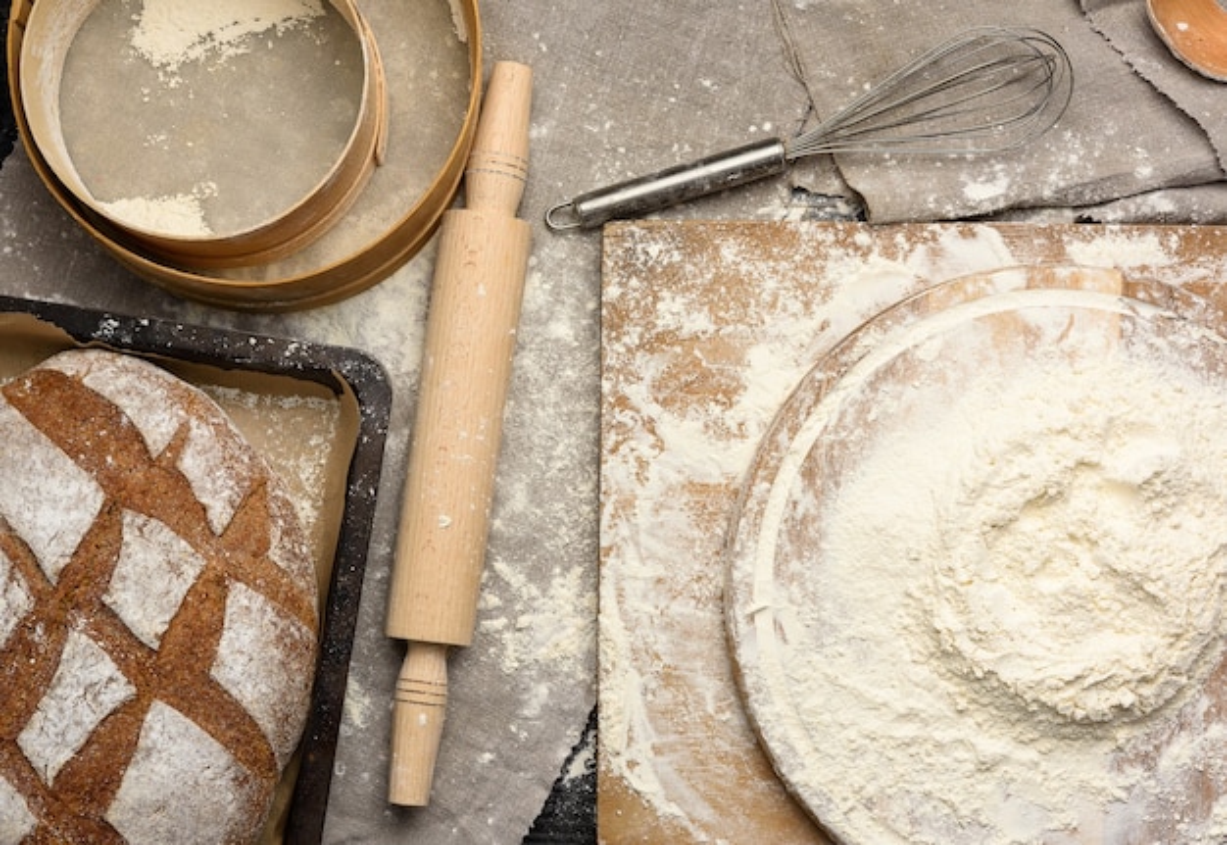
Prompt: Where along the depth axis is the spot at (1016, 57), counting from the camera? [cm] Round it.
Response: It's roughly 120 centimeters from the lens.

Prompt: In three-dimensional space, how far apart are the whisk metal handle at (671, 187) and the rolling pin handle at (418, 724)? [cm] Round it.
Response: 34 centimeters or so.

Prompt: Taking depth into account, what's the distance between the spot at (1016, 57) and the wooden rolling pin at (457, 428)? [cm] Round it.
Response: The distance is about 40 centimeters.

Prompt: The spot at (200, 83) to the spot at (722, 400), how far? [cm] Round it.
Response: Around 35 centimeters.

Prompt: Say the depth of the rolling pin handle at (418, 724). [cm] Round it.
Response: It's 114 centimeters away.

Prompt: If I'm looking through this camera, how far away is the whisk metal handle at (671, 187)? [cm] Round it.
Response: About 118 centimeters.

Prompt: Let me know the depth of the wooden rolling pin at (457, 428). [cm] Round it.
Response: I'd estimate 115 centimeters.

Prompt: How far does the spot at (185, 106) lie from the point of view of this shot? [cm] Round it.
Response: 117 centimeters from the camera.

